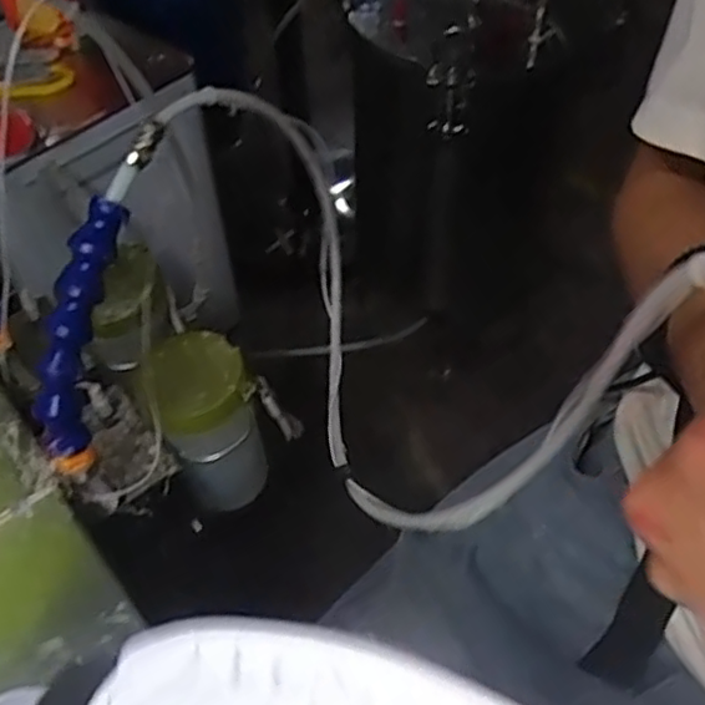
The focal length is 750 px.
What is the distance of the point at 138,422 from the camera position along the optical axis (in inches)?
19.60

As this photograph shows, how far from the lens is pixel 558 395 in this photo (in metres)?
1.268

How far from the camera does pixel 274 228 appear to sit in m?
1.466

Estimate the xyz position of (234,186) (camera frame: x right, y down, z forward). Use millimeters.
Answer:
(-211, -298, 1341)

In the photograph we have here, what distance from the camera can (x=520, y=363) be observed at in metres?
1.304

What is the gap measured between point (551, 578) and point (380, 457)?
2.548 ft

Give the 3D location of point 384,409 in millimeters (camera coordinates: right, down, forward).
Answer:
(53, 95, 1255)

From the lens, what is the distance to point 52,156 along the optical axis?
2.026ft

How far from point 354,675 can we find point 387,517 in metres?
0.199

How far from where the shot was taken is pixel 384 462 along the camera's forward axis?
1.227 meters

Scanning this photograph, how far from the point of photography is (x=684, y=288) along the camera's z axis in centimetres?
22.8

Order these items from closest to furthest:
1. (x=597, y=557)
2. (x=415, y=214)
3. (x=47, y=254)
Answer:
1. (x=597, y=557)
2. (x=47, y=254)
3. (x=415, y=214)

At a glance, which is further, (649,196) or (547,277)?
(547,277)

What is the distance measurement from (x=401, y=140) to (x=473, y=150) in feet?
0.344

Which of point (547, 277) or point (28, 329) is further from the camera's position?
point (547, 277)

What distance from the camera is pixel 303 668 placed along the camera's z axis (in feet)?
0.711

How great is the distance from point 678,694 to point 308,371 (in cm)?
91.3

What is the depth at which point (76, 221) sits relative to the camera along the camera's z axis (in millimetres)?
663

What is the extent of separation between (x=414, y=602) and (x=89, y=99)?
1.772ft

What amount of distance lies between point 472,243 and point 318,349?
33.9cm

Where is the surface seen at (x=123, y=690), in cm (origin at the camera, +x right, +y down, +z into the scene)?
(-6.7, 9.9, 21.9)

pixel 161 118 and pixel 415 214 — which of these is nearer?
pixel 161 118

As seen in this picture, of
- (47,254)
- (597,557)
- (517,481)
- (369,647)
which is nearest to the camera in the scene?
(369,647)
